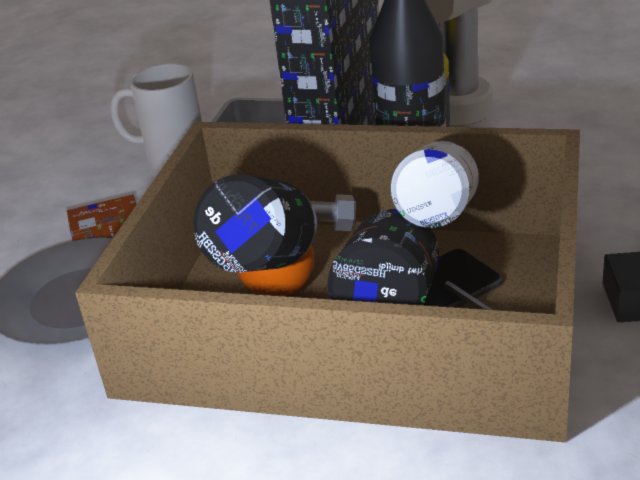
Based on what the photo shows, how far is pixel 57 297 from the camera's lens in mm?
1007

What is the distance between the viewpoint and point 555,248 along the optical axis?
0.99 metres

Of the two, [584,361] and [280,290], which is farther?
[280,290]

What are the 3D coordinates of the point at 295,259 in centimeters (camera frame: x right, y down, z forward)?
(-2.2, 1.8, 88.1)

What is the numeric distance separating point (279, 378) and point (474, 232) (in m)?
0.32

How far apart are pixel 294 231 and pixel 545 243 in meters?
0.30

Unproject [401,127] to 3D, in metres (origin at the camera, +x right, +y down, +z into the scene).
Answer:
(0.083, -0.114, 0.991)

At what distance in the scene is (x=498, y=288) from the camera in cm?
94.8

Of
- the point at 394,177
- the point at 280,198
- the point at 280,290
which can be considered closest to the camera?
the point at 280,198

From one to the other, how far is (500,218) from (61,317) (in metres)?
0.46

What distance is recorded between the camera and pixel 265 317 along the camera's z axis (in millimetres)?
778

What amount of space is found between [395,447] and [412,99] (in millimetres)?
381

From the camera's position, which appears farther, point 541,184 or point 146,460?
point 541,184

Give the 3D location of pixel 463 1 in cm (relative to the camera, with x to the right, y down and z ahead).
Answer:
(16.7, -27.8, 114.0)

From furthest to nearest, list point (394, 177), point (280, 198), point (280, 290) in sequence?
1. point (280, 290)
2. point (394, 177)
3. point (280, 198)

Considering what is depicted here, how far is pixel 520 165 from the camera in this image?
3.194ft

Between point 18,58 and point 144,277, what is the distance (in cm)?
79.3

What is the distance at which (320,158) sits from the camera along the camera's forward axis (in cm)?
102.3

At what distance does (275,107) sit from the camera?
1240 millimetres

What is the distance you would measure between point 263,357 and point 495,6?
928 mm

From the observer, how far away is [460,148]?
92.5cm

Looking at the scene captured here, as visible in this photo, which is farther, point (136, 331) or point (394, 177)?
point (394, 177)

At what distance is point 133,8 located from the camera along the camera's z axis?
169.8 centimetres
